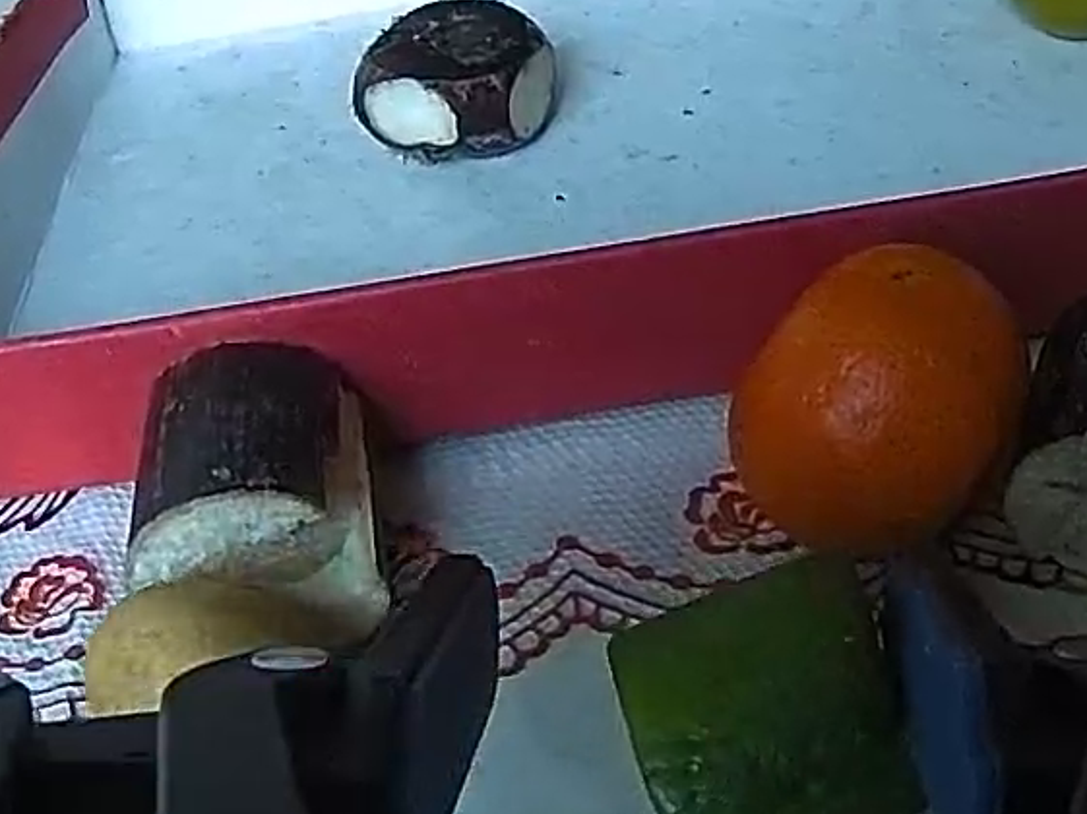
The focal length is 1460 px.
is the orange located at column 872, row 417 over 5.3 cm wide
(Y/N)
Answer: N
